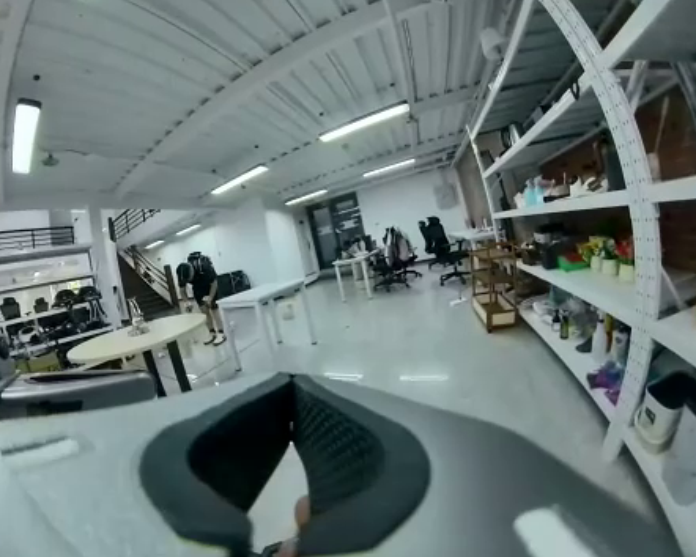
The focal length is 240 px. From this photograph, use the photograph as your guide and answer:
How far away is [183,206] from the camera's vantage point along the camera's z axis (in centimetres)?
390.3

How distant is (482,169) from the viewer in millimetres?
2241

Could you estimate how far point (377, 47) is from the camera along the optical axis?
179.7 cm

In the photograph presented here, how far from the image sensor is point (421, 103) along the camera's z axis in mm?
3027

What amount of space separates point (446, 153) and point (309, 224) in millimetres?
3434

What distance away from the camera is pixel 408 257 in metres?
4.575

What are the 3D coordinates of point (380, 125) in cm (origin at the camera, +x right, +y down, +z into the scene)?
(63.7, -253.8, 355.8)

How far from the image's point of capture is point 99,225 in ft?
7.925

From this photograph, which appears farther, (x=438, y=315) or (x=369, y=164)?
(x=369, y=164)

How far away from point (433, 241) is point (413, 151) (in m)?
2.075

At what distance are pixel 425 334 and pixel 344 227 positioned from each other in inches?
127.99

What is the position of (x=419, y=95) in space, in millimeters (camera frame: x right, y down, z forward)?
(1168, -2604, 2907)

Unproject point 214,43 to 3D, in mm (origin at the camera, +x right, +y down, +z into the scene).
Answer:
(-961, -1901, 1159)

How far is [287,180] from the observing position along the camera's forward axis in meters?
4.482

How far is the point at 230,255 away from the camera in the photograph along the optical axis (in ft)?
15.242

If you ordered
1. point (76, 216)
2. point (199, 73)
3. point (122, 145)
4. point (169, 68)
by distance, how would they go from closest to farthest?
point (169, 68)
point (199, 73)
point (122, 145)
point (76, 216)

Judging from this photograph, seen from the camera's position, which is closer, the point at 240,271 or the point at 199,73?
the point at 199,73

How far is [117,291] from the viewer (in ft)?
12.465

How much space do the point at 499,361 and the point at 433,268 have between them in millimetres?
4465

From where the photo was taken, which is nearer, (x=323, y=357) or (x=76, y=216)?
(x=323, y=357)

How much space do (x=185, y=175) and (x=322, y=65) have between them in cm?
289.1

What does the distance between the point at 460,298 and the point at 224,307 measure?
2.932 m

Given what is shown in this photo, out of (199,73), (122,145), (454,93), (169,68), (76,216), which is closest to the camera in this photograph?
(169,68)
